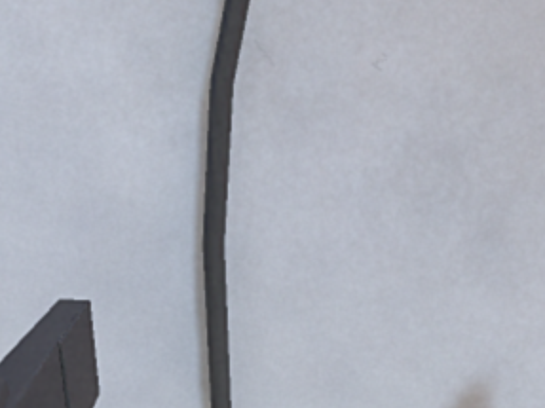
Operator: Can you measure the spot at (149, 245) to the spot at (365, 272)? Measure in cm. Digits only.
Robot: 5.1
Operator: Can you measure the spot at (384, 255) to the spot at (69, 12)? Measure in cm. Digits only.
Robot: 8.8
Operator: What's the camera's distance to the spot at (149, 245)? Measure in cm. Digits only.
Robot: 14.2
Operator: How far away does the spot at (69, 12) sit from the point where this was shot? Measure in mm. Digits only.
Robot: 127
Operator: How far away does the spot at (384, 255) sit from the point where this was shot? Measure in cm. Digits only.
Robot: 14.3
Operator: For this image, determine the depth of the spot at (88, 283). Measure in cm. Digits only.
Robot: 14.5
